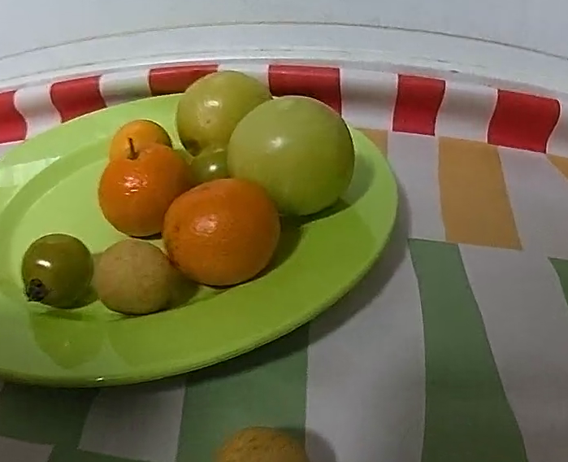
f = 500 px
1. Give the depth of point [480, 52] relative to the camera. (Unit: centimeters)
28.4
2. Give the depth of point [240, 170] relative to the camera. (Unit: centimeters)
19.2
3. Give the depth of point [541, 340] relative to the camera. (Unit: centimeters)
16.5
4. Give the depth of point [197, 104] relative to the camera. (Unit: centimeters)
23.4
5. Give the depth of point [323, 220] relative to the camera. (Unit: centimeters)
19.9
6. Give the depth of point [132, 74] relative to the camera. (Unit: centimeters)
29.7
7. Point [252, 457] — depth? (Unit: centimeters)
10.9
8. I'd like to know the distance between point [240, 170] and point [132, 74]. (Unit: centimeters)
15.2
